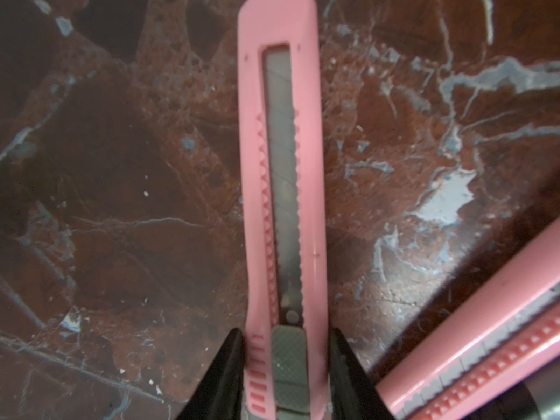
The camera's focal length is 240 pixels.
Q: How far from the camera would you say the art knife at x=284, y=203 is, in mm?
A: 86 mm.
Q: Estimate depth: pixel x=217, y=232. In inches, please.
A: 3.8 in.
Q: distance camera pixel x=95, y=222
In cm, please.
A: 10.3 cm.
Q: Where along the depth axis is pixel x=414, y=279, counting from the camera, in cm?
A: 8.7 cm.
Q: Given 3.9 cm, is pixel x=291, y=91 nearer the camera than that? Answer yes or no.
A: No.
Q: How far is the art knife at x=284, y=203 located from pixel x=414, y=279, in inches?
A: 2.2 in.
